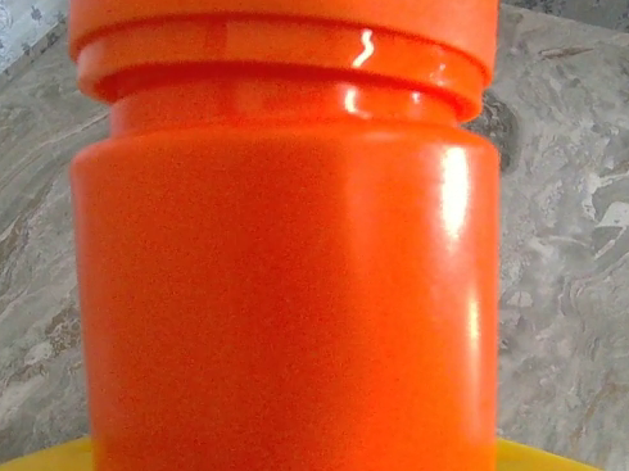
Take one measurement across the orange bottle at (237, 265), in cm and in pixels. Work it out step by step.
Real size ≈ 4.7 cm
Opposite edges: (78, 265), (496, 265)
Size in the image = 496 - 78 = 418 px
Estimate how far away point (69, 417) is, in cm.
28.7
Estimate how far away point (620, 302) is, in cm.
32.2
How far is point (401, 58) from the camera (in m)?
0.048
